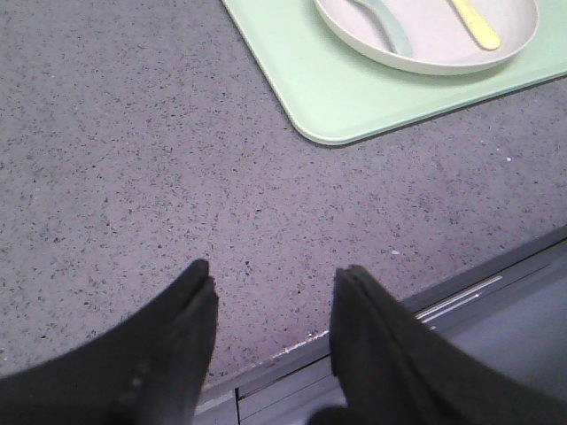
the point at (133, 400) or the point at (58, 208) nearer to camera the point at (133, 400)
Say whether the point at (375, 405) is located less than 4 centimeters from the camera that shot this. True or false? false
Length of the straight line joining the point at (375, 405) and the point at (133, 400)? 5.1 centimeters
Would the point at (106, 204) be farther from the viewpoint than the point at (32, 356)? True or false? true
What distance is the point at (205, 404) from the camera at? 26.2 centimeters
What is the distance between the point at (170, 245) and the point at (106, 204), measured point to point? 5.7 centimeters
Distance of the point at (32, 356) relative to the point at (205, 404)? 10.4 centimeters
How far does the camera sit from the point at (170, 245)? 29.6 centimeters
